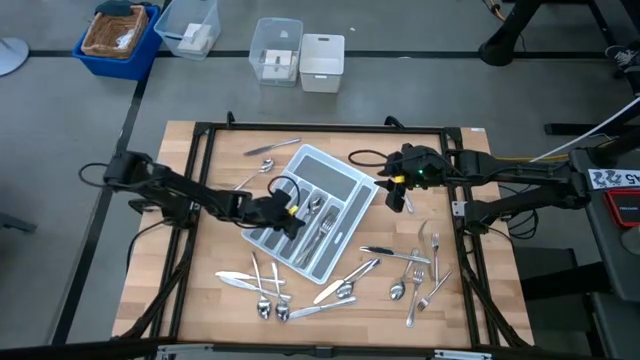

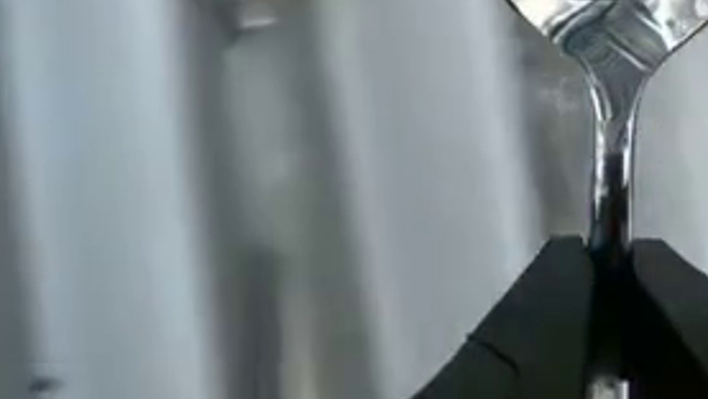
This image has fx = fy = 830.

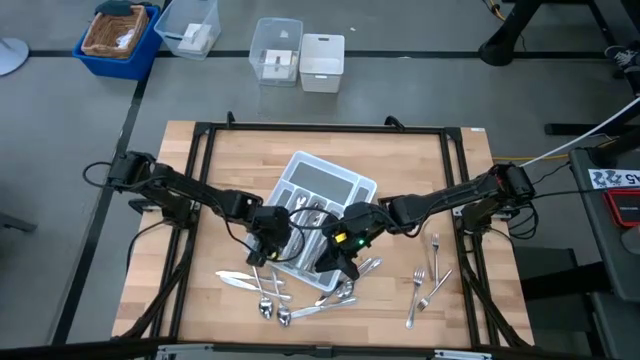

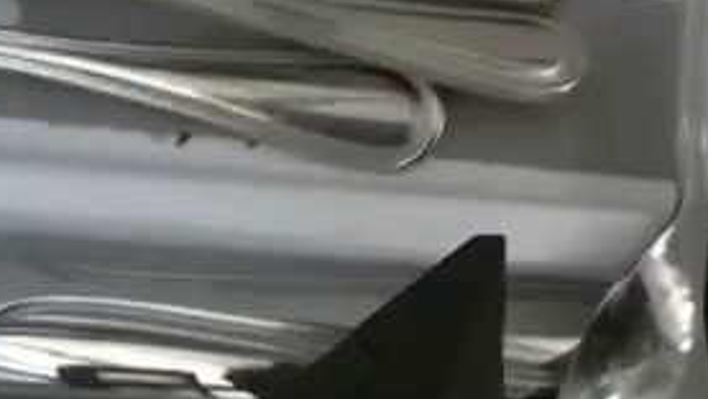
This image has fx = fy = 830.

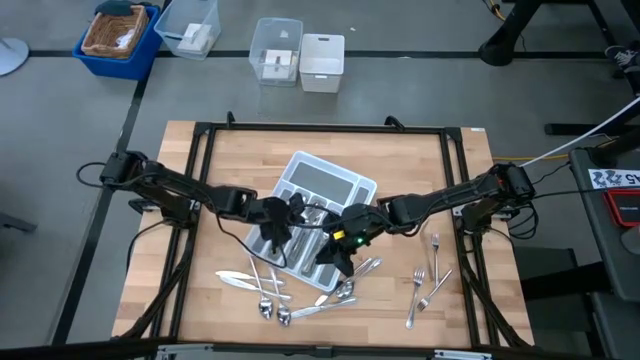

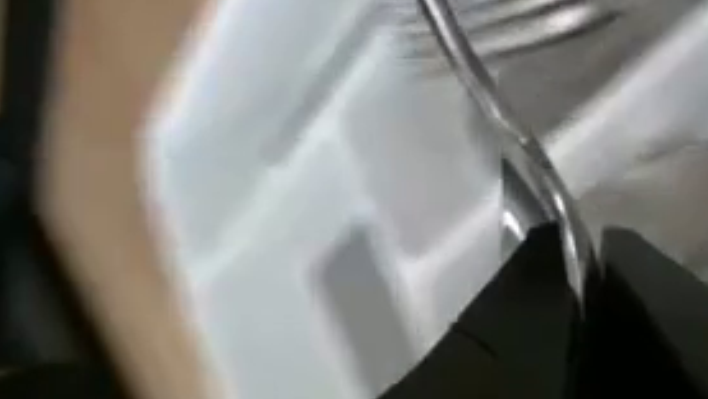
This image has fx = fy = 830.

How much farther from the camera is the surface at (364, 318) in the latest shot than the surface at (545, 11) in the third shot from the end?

192 millimeters.

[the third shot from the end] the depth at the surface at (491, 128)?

Roughly 143 millimeters.

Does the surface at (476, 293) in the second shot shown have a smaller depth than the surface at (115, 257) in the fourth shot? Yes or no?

No.

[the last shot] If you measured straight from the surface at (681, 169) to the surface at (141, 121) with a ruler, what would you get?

Roughly 393 millimeters.

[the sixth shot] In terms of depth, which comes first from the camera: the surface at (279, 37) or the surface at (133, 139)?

The surface at (279, 37).

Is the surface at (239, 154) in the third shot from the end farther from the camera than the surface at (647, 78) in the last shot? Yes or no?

No.

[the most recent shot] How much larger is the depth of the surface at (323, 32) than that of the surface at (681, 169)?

Roughly 124 millimeters.

